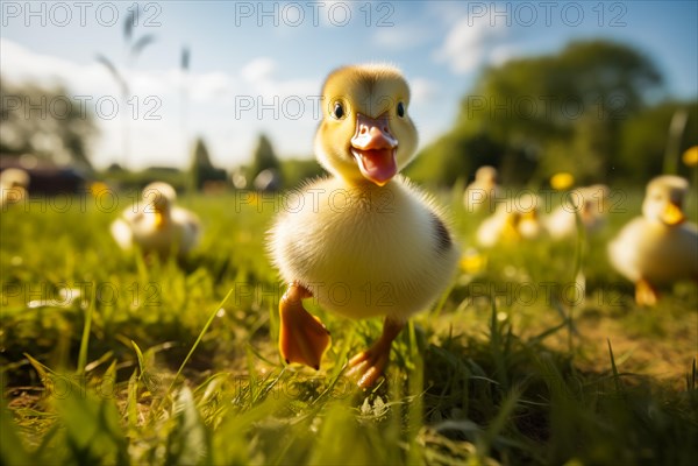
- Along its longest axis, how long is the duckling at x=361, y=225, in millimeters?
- About 150 millimetres
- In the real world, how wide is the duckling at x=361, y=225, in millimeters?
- About 85 millimetres
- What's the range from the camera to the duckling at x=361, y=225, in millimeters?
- About 259 millimetres
